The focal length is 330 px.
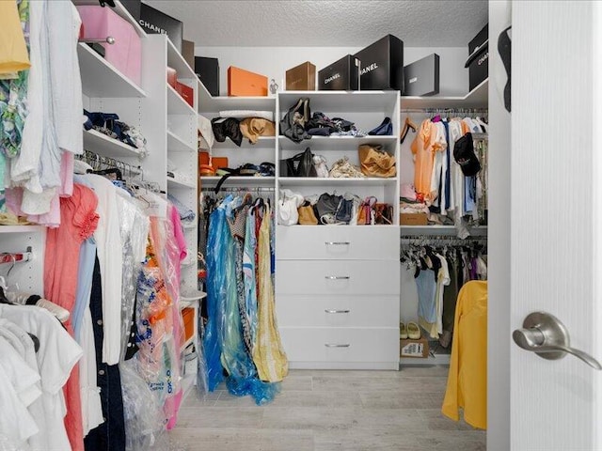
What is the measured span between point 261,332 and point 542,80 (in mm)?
2193

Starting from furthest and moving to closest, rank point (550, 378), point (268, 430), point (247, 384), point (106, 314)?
1. point (247, 384)
2. point (268, 430)
3. point (106, 314)
4. point (550, 378)

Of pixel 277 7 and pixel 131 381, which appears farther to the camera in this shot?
pixel 277 7

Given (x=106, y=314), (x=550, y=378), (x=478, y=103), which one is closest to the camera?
(x=550, y=378)

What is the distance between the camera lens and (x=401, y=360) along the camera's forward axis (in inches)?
101

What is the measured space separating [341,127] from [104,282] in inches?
75.7

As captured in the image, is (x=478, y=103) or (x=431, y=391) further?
(x=478, y=103)

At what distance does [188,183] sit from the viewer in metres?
2.18

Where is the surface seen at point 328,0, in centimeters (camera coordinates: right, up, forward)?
(18, 150, 221)

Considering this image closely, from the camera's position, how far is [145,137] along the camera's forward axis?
1782 mm

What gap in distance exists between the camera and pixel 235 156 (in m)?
2.78

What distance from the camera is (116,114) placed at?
175cm

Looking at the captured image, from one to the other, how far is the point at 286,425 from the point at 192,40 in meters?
2.83

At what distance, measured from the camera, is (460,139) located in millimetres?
2348

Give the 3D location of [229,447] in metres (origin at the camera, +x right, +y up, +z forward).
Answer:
(-0.35, -1.10, 1.65)

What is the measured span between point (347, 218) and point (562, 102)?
1.98 meters

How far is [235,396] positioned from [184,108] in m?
1.87

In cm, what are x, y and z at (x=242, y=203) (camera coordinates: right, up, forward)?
(-44, 16, 246)

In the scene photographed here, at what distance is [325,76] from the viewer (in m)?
2.53

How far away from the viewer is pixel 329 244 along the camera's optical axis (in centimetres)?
242

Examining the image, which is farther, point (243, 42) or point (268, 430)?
point (243, 42)

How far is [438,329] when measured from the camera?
97.4 inches

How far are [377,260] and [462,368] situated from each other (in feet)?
4.06
